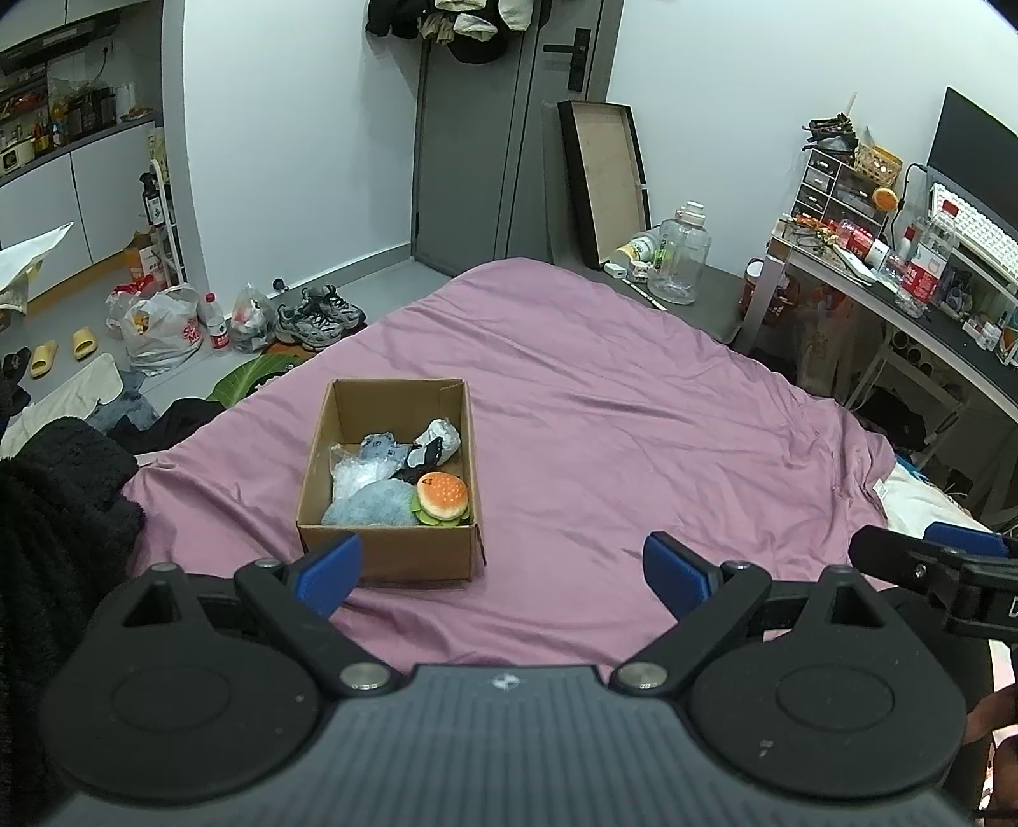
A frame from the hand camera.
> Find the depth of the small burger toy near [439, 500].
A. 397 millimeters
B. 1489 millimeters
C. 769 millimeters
A. 397 millimeters
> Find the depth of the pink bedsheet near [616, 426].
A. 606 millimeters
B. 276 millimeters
A. 606 millimeters
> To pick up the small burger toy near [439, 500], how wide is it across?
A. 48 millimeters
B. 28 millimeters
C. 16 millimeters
A. 48 millimeters
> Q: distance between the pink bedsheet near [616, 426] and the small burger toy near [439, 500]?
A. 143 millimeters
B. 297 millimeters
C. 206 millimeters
B. 297 millimeters
